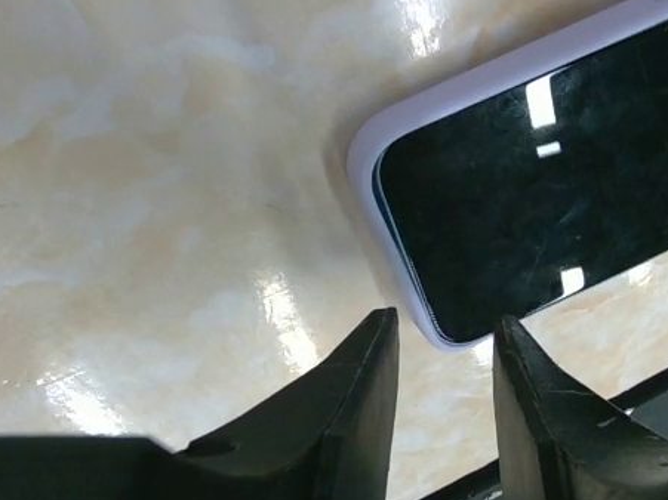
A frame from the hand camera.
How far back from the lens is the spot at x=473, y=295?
I'd estimate 169 mm.
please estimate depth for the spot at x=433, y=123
137 mm or so.
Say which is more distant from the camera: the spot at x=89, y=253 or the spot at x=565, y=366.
The spot at x=565, y=366 is more distant.
